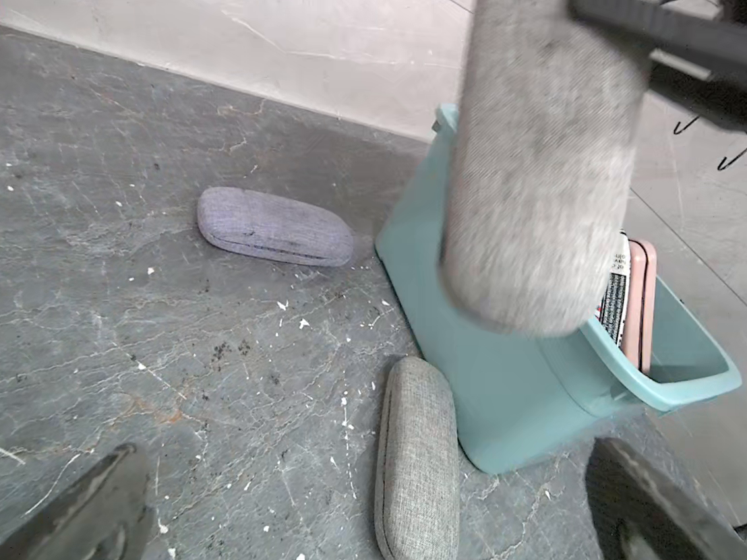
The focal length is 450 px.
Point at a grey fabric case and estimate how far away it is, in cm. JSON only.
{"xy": [419, 505], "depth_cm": 30.5}
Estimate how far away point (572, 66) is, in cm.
14.3
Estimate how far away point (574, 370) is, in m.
0.32
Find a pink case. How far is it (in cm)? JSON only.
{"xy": [639, 323], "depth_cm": 41.5}
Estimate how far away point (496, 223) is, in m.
0.16
